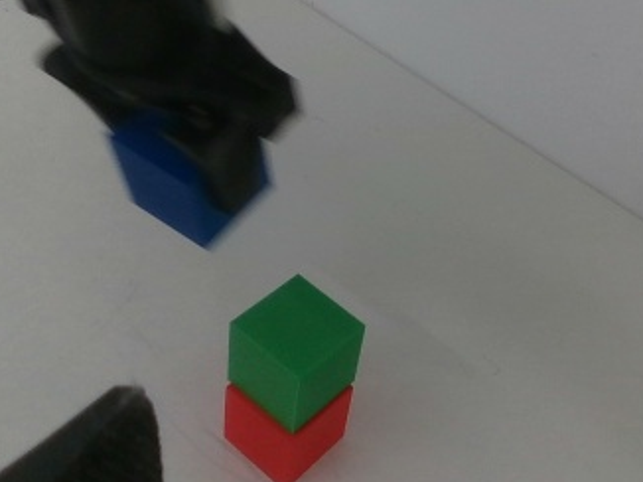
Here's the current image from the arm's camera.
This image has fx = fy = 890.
the red cube at (x=283, y=453) left-right offset from the fingertips:
Left: 6.1 centimeters
finger-to-green cube at (x=296, y=338) gap:
32.9 centimeters
axial distance tip to the red cube at (x=283, y=453):
30.5 centimeters
